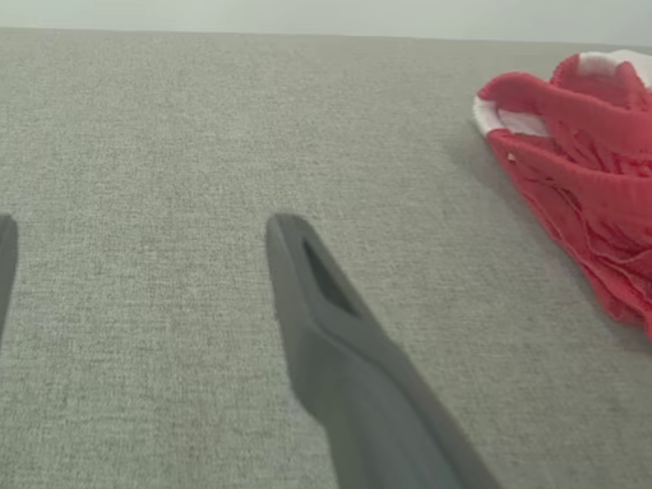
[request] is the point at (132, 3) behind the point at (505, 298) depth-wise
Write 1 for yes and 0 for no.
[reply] 1
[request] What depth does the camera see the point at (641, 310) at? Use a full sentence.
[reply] In camera coordinates, the point at (641, 310) has a depth of 25.8 centimetres.
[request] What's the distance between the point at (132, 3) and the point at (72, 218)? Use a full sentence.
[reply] distance from the point at (132, 3) to the point at (72, 218) is roughly 42.2 centimetres
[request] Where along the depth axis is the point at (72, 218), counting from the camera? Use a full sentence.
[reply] The point at (72, 218) lies at roughly 24.5 centimetres from the camera.
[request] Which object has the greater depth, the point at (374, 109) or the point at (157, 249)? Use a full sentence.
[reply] Of the point at (374, 109) and the point at (157, 249), the more distant from the viewpoint is the point at (374, 109).
